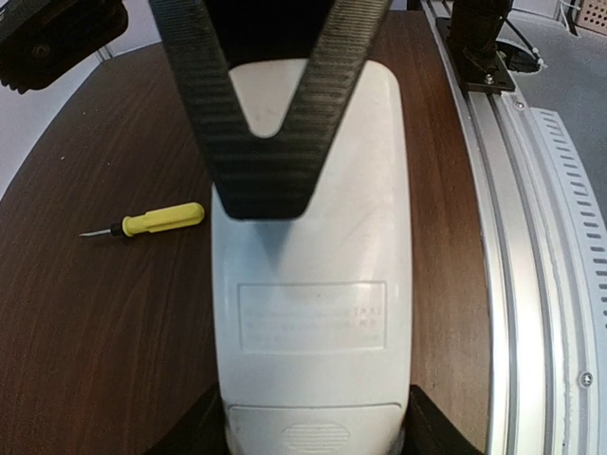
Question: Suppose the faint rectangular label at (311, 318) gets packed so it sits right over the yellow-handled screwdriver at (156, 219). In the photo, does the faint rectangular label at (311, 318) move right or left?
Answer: left

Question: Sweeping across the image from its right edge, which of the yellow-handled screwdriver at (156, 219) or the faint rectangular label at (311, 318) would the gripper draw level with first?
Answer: the faint rectangular label

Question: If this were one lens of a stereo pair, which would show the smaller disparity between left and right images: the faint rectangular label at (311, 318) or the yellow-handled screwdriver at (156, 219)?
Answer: the yellow-handled screwdriver

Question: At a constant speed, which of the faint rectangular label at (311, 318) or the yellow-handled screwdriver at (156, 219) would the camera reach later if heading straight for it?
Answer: the yellow-handled screwdriver

